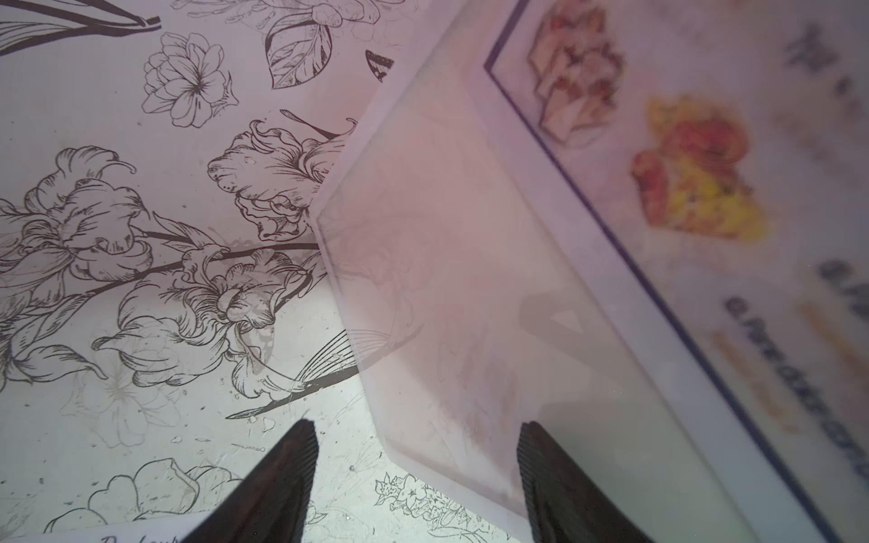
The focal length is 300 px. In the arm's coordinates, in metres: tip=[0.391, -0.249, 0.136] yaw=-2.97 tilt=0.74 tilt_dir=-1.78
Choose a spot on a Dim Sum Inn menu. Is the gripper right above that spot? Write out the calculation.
Dim Sum Inn menu: at (692, 110)
Going straight down, the gripper lands at: (367, 386)
Error right in the image ≈ 0.031 m
Error up in the image ≈ 0.067 m
Image right, in the arm's axes = (cos(yaw), sin(yaw)) = (cos(-2.97), sin(-2.97)) = (-0.985, -0.171)
Image up, in the arm's axes = (-sin(yaw), cos(yaw)) = (0.171, -0.985)
Move = error right * image right + error up * image up = 0.031 * (-0.985, -0.171) + 0.067 * (0.171, -0.985) = (-0.019, -0.071) m
Target = tip + move = (0.391, -0.249) + (-0.019, -0.071) = (0.372, -0.320) m
Length of the move = sqrt((-0.019)^2 + (-0.071)^2) = 0.073 m
Lined up (within 0.02 m)? 0.073 >= 0.02, so no
